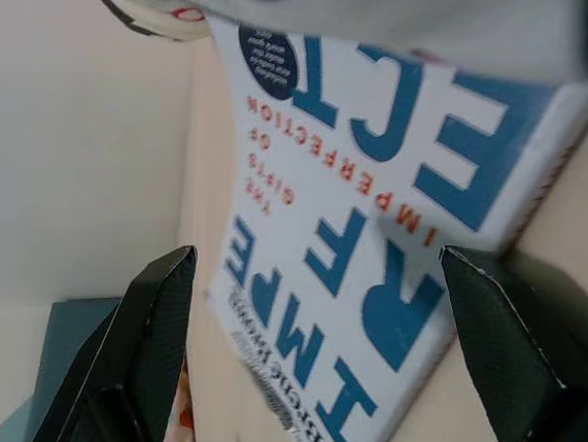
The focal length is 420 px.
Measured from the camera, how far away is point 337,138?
135 millimetres

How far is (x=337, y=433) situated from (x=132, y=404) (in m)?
0.106

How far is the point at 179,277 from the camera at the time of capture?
95 millimetres

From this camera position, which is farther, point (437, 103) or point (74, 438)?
point (437, 103)

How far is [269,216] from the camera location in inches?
7.61

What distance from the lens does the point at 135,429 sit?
69mm

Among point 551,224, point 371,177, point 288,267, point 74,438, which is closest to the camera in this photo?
point 74,438

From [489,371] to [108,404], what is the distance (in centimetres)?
7.1

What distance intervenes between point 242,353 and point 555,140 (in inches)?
7.79

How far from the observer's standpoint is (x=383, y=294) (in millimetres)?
124

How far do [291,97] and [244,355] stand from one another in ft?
0.480

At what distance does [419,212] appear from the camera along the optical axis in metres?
0.108

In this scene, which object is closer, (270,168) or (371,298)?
(371,298)

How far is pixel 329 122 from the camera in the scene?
0.452ft

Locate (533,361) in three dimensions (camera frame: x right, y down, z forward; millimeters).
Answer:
(39, 23, 70)

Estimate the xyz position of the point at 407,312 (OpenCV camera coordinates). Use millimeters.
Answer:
(31, 25, 117)

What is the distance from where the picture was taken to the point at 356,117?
124 mm

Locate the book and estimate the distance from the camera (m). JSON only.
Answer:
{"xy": [366, 233], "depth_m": 0.128}
